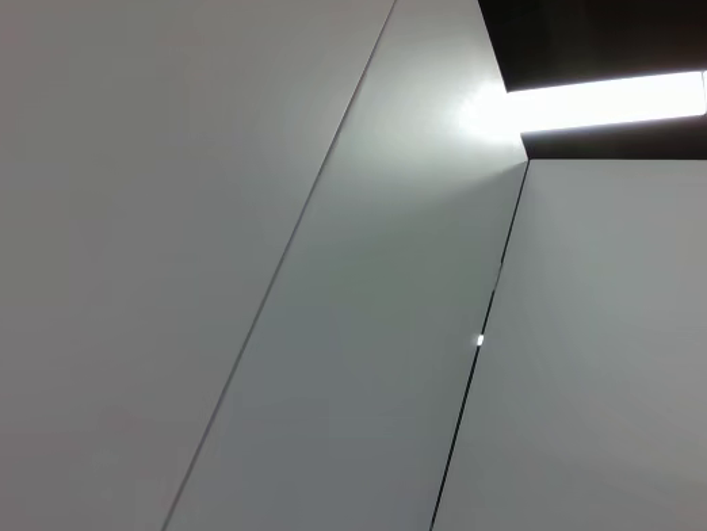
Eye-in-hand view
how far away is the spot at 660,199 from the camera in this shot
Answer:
Estimated at 1012 mm.
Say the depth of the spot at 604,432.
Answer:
About 848 mm.
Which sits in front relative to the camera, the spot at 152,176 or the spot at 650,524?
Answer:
Pretty sure it's the spot at 152,176.
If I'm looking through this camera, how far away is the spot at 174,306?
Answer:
Approximately 503 mm.
